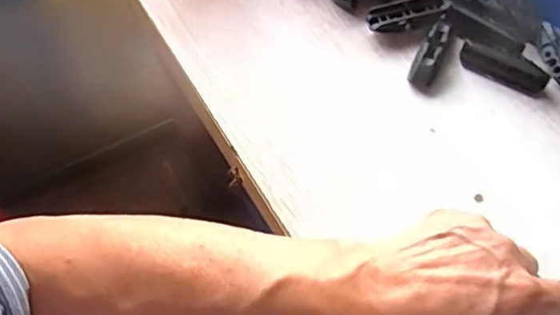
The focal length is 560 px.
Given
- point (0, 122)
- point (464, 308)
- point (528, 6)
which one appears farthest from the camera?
point (0, 122)

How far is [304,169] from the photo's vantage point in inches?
17.36

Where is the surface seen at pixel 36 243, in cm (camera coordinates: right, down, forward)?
(-14.1, 5.0, 32.3)

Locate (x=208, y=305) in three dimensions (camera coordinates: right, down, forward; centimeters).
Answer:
(-4.1, 8.5, 32.3)

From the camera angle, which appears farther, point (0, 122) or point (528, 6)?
point (0, 122)

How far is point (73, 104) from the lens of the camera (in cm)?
136.1

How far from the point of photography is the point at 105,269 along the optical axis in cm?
32.1

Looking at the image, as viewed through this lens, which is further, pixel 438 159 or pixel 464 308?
pixel 438 159

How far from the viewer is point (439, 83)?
0.475 m

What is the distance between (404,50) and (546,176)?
0.505ft

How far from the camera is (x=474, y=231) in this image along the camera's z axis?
332mm

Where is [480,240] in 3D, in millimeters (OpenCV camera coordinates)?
(116, 48, 328)

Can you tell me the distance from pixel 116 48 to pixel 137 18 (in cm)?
10.1

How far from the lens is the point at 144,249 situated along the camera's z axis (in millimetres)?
326

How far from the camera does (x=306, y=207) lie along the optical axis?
42.5cm

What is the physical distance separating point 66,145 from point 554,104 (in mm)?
1226

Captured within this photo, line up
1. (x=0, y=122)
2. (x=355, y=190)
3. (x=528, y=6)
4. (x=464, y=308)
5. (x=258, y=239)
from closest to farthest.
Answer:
(x=464, y=308) → (x=258, y=239) → (x=355, y=190) → (x=528, y=6) → (x=0, y=122)

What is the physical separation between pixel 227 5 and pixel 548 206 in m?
0.324

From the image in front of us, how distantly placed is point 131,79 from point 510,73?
1.050 m

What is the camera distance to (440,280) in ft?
1.037

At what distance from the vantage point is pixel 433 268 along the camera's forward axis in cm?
32.3

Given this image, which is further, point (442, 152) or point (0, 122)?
point (0, 122)

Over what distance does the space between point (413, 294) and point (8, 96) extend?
1.230 meters
